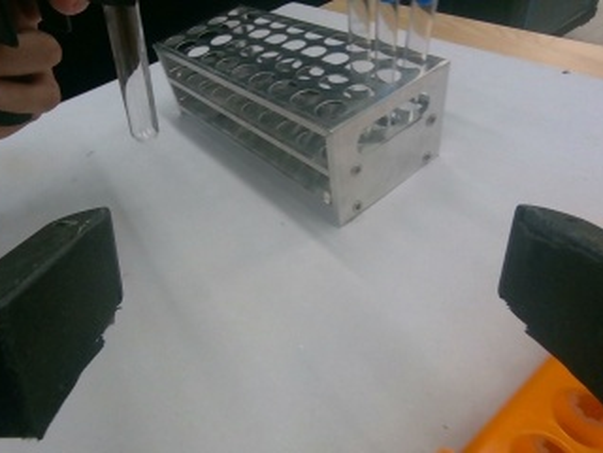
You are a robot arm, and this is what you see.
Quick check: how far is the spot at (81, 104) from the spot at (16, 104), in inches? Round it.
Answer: 11 inches
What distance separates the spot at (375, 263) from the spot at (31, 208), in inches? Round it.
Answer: 12 inches
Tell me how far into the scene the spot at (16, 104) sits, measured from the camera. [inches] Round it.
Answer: 9 inches
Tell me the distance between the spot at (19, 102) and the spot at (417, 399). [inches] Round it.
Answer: 10 inches
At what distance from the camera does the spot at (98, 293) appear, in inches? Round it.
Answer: 3 inches
